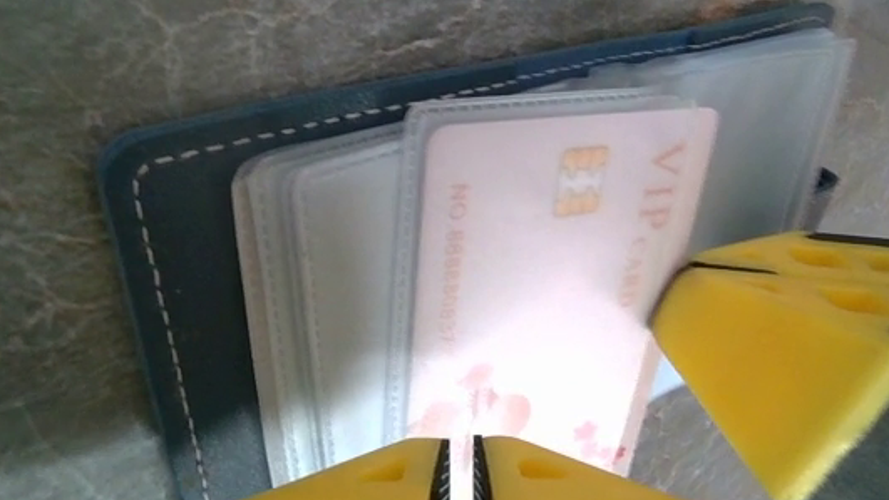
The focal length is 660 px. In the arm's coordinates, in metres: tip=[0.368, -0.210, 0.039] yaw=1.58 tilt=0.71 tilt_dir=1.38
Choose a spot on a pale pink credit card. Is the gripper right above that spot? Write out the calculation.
Pale pink credit card: pixel (553, 273)
Spot straight below the gripper: (391, 396)
Offset right in the picture ≈ 0.031 m
Offset up in the picture ≈ 0.012 m
Picture right, in the arm's axes = (cos(yaw), sin(yaw)) = (cos(1.58), sin(1.58)) = (-0.009, 1.000)
Picture up, in the arm's axes = (-sin(yaw), cos(yaw)) = (-1.000, -0.009)
Move = offset right * picture right + offset up * picture up = 0.031 * (-0.009, 1.000) + 0.012 * (-1.000, -0.009) = (-0.012, 0.031) m
Target = tip + move = (0.368, -0.210) + (-0.012, 0.031) = (0.356, -0.179) m
Length of the move = sqrt((-0.012)^2 + 0.031^2) = 0.033 m
Lined up (within 0.02 m)? 0.033 >= 0.02, so no
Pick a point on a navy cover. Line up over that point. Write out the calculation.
Navy cover: pixel (161, 273)
Spot straight below the gripper: (391, 396)
Offset right in the picture ≈ -0.025 m
Offset up in the picture ≈ 0.033 m
Picture right, in the arm's axes = (cos(yaw), sin(yaw)) = (cos(1.58), sin(1.58)) = (-0.009, 1.000)
Picture up, in the arm's axes = (-sin(yaw), cos(yaw)) = (-1.000, -0.009)
Move = offset right * picture right + offset up * picture up = -0.025 * (-0.009, 1.000) + 0.033 * (-1.000, -0.009) = (-0.033, -0.025) m
Target = tip + move = (0.368, -0.210) + (-0.033, -0.025) = (0.335, -0.235) m
Length of the move = sqrt((-0.033)^2 + (-0.025)^2) = 0.041 m
Lined up already (within 0.02 m)? 0.041 >= 0.02, so no
